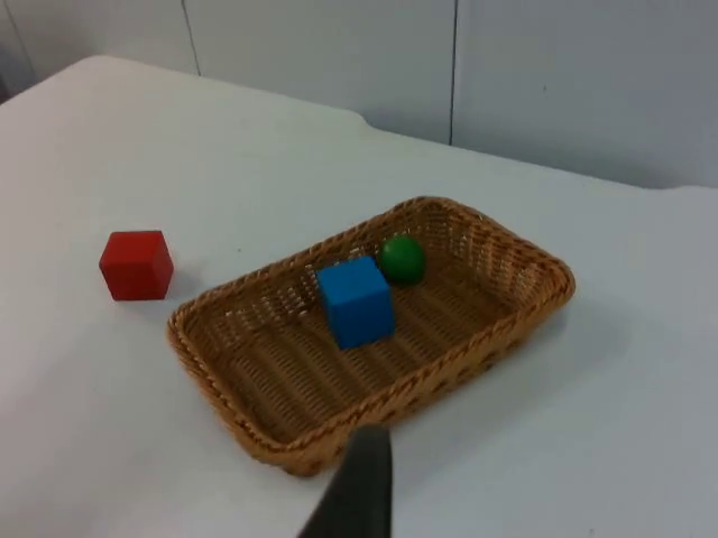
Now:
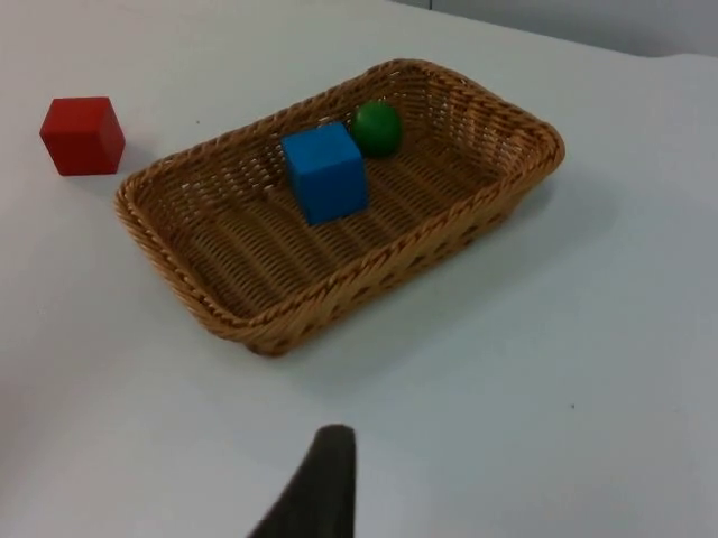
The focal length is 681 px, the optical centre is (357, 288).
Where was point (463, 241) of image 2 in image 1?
[484, 366]
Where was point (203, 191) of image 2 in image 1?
[244, 318]
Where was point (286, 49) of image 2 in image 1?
[319, 183]
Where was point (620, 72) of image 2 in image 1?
[627, 204]
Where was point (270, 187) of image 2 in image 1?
[304, 313]
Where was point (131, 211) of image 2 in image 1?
[181, 339]
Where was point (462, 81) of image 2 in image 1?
[480, 217]
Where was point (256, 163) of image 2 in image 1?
[292, 291]
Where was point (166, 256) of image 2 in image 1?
[211, 382]
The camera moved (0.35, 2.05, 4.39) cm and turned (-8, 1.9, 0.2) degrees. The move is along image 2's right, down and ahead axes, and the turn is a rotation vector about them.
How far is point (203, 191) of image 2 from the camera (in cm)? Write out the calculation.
Match in image 1: (244, 318)
Lens distortion: small
With the camera's turn undone = (244, 318) rotated by (8, -1.9, -0.2) degrees = (220, 223)
Disparity in y = 223 − 191 = 32 px
Pixels from centre = 223 − 288 = -65 px
Depth = (focal length × move down − pixels from centre × move ahead) ÷ disparity = (681 × 2.05 − (-65) × 4.39) ÷ 32 = (1396.05 − (-285.35)) ÷ 32 = 1681.4 ÷ 32 = 52.5 cm
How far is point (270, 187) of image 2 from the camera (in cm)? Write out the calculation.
Match in image 1: (304, 313)
Lens distortion: small
With the camera's turn undone = (304, 313) rotated by (8, -1.9, -0.2) degrees = (281, 218)
Disparity in y = 218 − 187 = 31 px
Pixels from centre = 218 − 288 = -70 px
Depth = (focal length × move down − pixels from centre × move ahead) ÷ disparity = (681 × 2.05 − (-70) × 4.39) ÷ 31 = (1396.05 − (-307.3)) ÷ 31 = 1703.35 ÷ 31 = 54.9 cm
